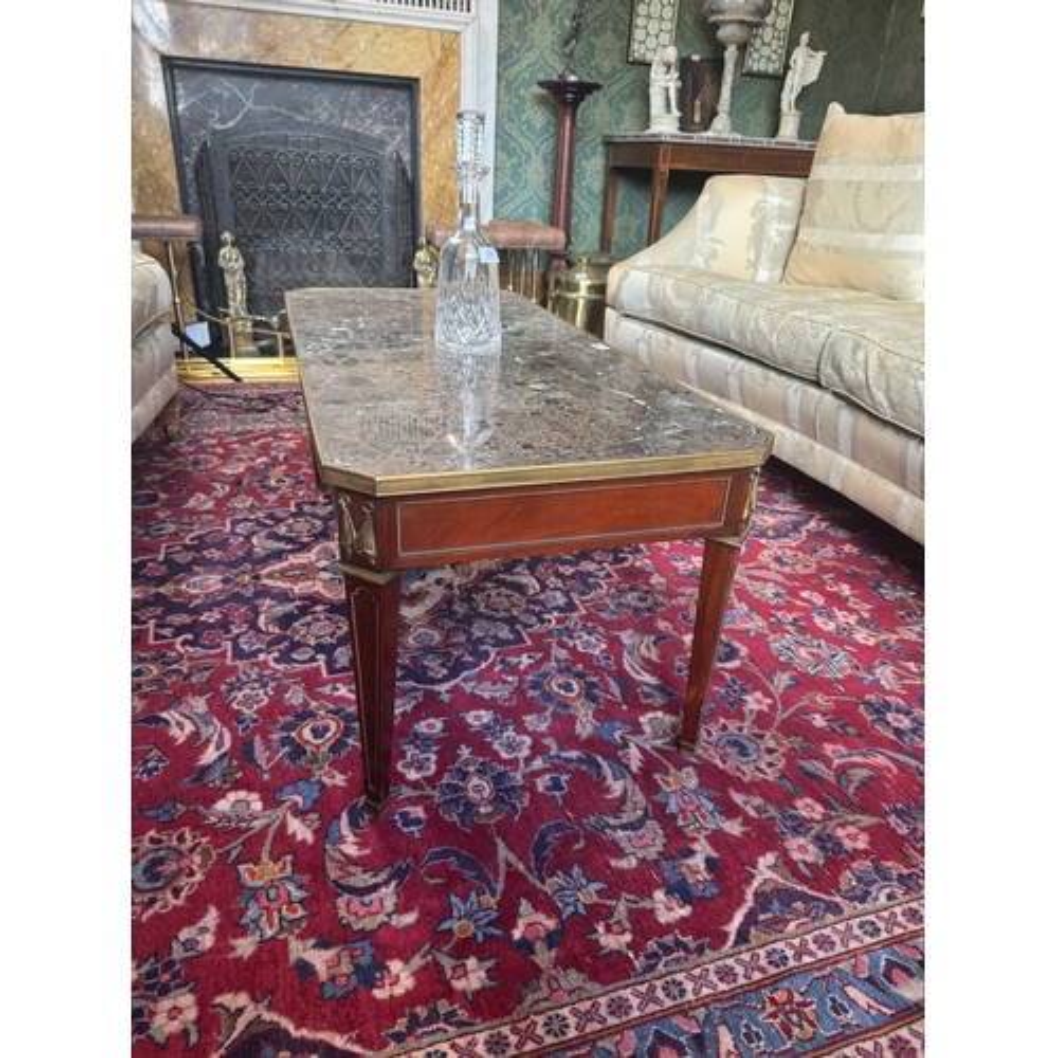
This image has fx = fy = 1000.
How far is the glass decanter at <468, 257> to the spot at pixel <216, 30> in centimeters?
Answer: 212 centimetres
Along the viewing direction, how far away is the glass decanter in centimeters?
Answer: 157 centimetres
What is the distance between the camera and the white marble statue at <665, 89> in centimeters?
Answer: 351 centimetres
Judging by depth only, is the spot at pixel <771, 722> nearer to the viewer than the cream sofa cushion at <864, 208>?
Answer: yes
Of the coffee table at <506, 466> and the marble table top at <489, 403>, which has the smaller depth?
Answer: the coffee table
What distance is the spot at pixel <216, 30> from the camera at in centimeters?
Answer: 313 centimetres
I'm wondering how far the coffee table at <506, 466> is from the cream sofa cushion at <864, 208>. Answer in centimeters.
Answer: 168 centimetres
